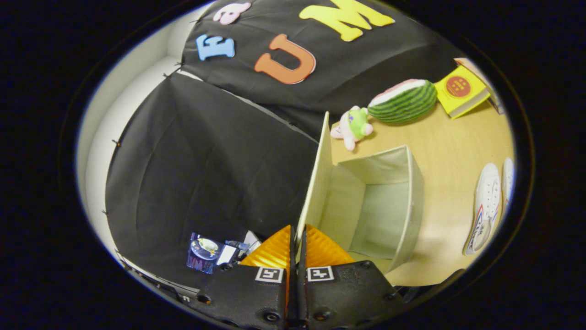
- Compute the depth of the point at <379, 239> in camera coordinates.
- 30.3 cm
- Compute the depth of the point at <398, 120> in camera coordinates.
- 41.5 cm
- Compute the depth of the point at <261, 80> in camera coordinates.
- 71.3 cm
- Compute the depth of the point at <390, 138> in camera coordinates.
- 47.4 cm
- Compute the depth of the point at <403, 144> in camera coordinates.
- 40.9 cm
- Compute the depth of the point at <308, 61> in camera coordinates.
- 53.0 cm
